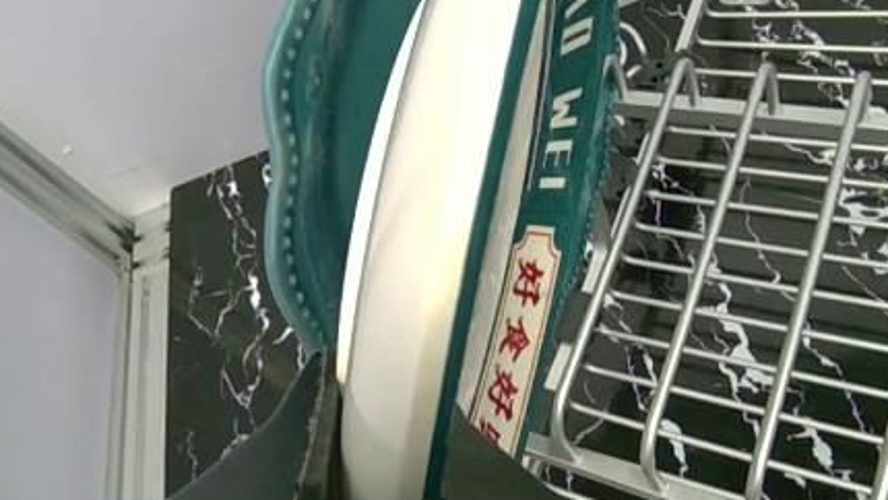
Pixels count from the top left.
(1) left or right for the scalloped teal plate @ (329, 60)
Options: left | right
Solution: left
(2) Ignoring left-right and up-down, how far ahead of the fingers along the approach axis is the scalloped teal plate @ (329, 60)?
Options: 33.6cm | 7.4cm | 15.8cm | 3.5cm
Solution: 7.4cm
